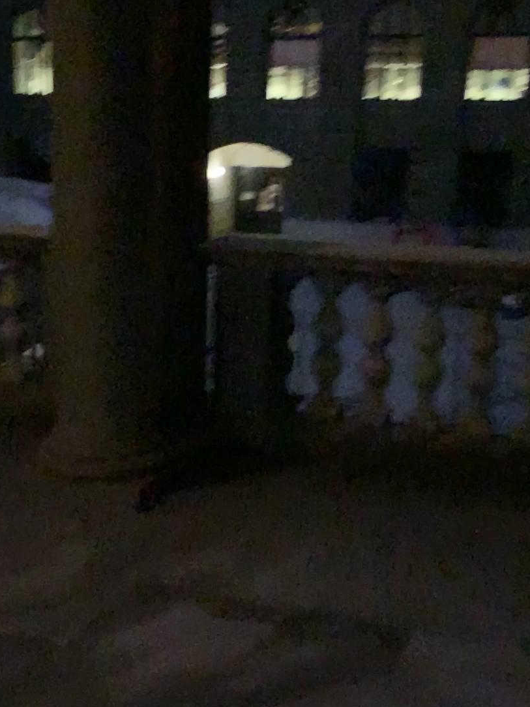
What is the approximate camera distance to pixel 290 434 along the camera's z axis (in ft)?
15.7

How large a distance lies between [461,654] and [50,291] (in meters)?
2.09

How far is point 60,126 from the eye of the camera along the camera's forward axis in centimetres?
398

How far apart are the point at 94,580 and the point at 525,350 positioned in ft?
6.78

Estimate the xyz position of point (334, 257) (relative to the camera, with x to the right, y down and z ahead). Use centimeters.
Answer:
(30, -41, 451)

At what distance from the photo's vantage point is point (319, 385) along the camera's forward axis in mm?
4726

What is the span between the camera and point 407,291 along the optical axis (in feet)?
14.8

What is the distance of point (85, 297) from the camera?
163 inches

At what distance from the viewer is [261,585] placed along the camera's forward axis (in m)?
3.58

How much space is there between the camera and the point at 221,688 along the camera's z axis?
2.94 m

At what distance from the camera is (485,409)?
15.0ft

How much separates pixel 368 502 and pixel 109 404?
1.15 meters

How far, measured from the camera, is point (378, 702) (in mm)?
2908

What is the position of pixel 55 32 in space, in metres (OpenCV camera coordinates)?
(-0.79, -1.21, 3.90)

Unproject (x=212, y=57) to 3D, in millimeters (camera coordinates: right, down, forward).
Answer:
(-229, -1282, 4500)
